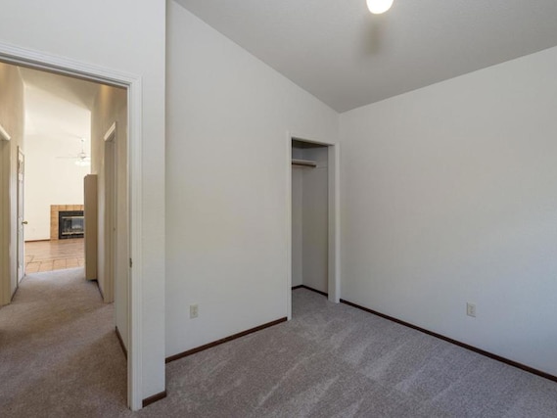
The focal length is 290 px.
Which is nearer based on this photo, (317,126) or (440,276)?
(440,276)

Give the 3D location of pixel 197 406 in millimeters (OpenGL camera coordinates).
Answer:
(-522, -1262, -1806)

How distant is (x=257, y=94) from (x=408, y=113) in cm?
157

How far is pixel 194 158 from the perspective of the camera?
2.43m

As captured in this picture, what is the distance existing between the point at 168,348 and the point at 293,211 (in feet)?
8.39

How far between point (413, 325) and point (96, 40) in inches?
140

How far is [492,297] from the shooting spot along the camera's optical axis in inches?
99.2

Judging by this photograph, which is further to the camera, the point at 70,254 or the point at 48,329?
the point at 70,254

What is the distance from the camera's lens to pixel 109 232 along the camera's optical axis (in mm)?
3437

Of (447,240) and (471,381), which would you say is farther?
(447,240)

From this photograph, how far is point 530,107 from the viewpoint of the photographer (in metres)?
2.33

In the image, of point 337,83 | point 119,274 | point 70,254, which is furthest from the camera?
point 70,254

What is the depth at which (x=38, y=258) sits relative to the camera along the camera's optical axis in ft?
19.8

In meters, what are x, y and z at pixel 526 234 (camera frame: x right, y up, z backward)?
(1.94, -0.20, -2.36)

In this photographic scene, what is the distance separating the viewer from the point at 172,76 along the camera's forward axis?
231cm

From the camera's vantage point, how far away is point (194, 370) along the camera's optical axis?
2.19 m

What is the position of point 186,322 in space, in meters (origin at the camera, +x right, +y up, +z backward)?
(-0.79, -0.97, -2.42)

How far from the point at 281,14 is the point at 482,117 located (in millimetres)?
1903

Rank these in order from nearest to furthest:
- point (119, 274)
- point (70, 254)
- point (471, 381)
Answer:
point (471, 381)
point (119, 274)
point (70, 254)

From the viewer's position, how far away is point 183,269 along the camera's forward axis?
7.88 ft

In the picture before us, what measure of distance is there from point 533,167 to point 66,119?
26.2ft

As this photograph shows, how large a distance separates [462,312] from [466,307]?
6cm

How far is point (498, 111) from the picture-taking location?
2.48 meters
